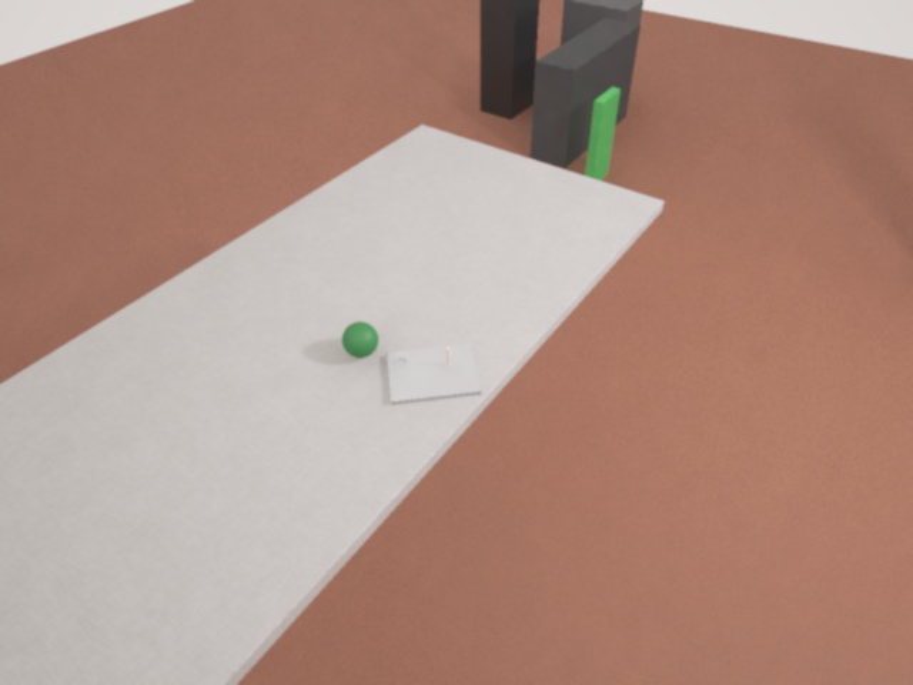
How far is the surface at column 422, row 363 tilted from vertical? ~90 deg.
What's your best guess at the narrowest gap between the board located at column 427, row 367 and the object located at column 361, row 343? ~20mm.
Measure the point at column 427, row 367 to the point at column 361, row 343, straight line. ~124mm.
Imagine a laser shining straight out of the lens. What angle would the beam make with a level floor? ~44 deg.
